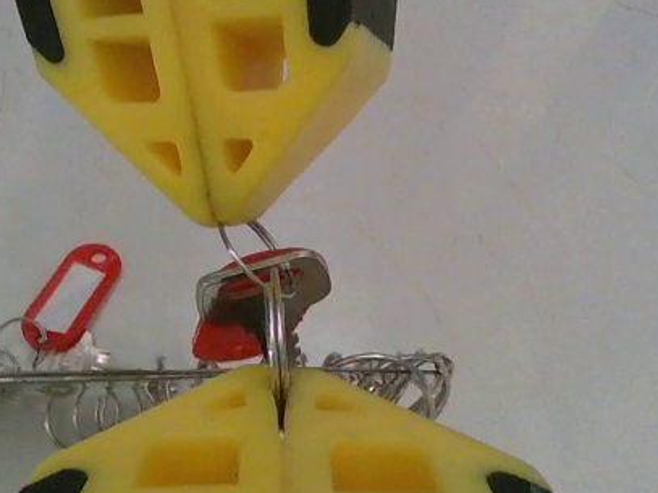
Operator: Looking at this picture, how long is the red plastic key tag at (x=60, y=314) in mm?
Robot: Maybe 47 mm.
Operator: From this vantage point, how far off is the red plastic key tag at (x=60, y=314) in mm?
Robot: Estimated at 232 mm.
